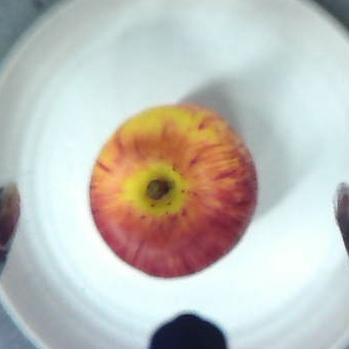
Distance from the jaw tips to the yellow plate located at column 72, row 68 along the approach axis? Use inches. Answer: 4.6in
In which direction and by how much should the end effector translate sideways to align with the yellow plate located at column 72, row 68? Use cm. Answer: Left 5.6cm
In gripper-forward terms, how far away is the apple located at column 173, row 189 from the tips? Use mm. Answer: 30mm
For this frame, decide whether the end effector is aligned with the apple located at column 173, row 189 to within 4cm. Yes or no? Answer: Yes
